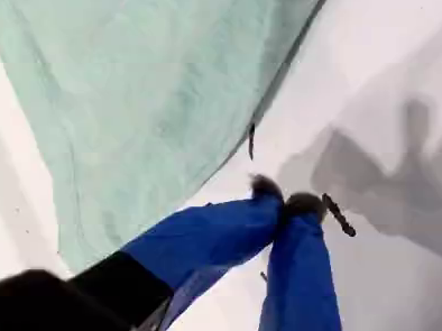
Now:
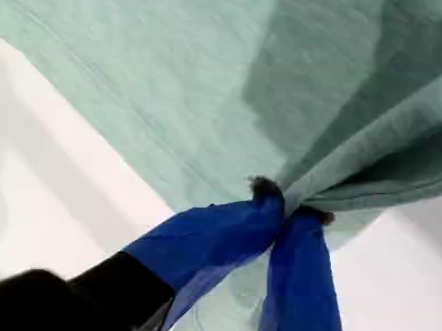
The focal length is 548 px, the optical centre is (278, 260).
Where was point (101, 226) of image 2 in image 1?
out of view
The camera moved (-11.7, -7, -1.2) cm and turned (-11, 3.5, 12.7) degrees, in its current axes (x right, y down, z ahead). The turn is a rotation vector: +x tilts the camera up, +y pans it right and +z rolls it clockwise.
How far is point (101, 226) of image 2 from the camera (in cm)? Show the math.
In image 1: out of view, so can't triangulate
Depth by eye ≈ 28.5 cm
